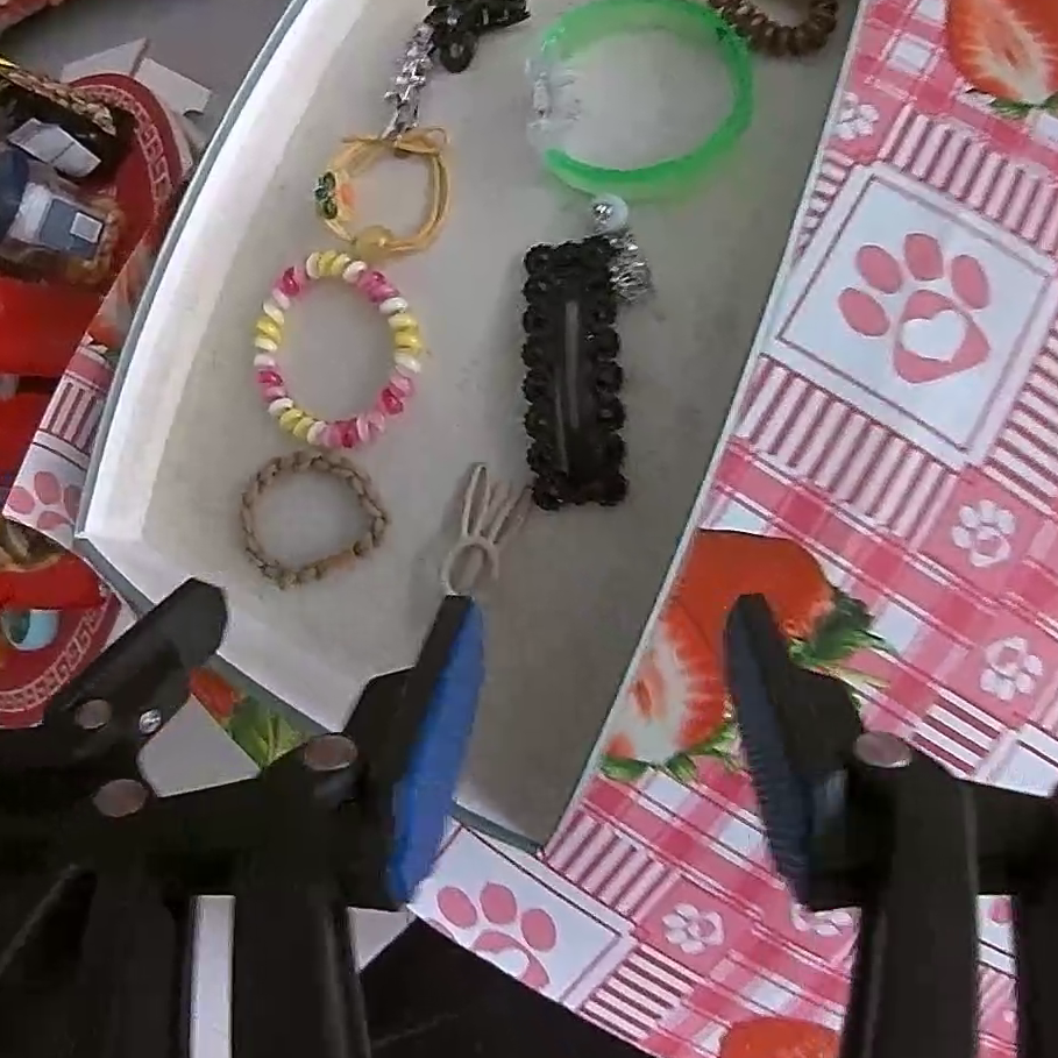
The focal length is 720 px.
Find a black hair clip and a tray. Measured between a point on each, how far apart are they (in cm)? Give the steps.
Black hair clip: pixel (570, 339), depth ≈ 20.9 cm
Tray: pixel (570, 606), depth ≈ 20.5 cm
Difference across the image ≈ 7.8 cm
Depth difference = 20.9 - 20.5 = 0.4 cm
Distance = √(difference across the image² + depth difference²) = √(7.8² + 0.4²) = 7.8 cm
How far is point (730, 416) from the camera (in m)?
0.170
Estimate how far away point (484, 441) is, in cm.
21.8
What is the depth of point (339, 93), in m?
0.255
